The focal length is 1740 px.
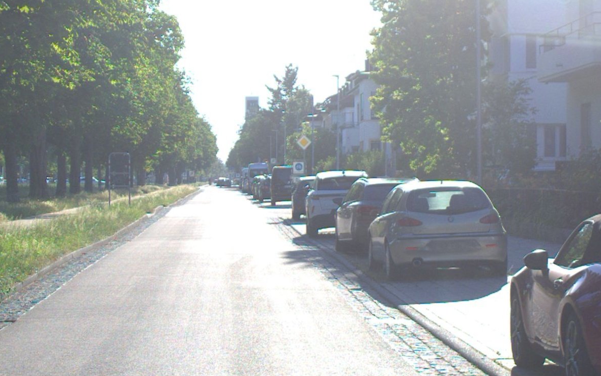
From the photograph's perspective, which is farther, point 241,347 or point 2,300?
point 2,300

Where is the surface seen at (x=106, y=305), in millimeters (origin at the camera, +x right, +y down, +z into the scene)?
(-2279, 1377, 20431)

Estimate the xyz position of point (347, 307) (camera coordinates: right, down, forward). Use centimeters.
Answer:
(54, 137, 2014)

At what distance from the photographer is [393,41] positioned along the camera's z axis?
59.6 meters

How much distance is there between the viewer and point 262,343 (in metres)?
15.8

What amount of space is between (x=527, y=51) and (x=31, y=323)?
132ft

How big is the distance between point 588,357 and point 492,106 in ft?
135

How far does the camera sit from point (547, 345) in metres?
13.3

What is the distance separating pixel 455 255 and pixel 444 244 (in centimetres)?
23

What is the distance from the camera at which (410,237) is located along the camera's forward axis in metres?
24.7

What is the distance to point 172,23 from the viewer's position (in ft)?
259

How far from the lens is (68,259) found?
2873 cm

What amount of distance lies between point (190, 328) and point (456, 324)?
2707 mm

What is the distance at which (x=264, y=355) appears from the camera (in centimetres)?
1477

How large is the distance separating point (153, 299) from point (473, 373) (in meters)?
8.02

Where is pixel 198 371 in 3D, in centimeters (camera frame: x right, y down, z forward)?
(-79, 141, 1353)

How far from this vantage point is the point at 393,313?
1960 cm

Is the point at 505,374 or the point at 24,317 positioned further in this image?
the point at 24,317

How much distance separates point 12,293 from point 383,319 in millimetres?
5182

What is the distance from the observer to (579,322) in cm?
1155

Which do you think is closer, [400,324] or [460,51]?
[400,324]

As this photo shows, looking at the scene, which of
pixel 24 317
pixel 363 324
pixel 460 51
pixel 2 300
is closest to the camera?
pixel 363 324

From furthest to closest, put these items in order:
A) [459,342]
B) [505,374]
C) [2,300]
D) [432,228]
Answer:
[432,228] > [2,300] > [459,342] > [505,374]
